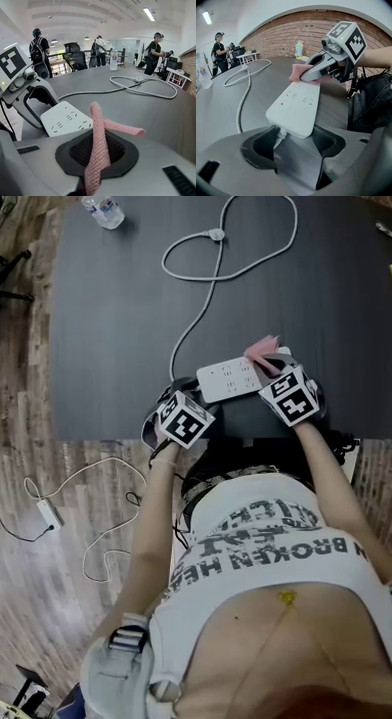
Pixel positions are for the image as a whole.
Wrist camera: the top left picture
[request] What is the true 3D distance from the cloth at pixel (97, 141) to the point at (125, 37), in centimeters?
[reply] 628.3 centimeters
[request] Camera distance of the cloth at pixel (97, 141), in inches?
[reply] 3.0 inches
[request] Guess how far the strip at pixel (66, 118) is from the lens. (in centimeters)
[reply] 13.7 centimeters
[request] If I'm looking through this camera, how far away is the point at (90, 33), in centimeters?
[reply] 368.0 centimeters
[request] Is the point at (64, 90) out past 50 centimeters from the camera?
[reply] No
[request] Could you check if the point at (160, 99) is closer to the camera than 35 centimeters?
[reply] Yes
